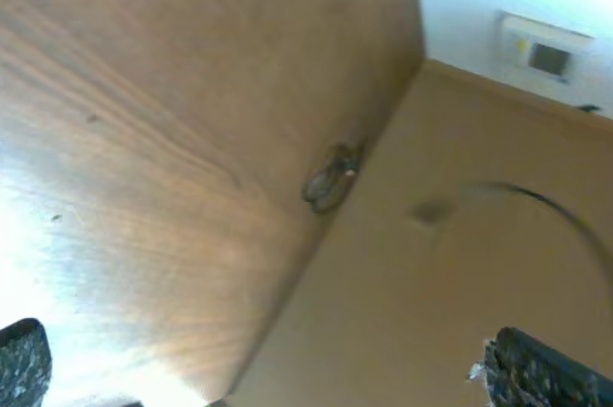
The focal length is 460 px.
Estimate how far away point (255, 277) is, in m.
0.729
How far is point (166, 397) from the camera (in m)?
0.667
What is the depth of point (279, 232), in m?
0.728
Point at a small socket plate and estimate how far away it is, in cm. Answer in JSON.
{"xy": [544, 51], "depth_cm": 72.1}
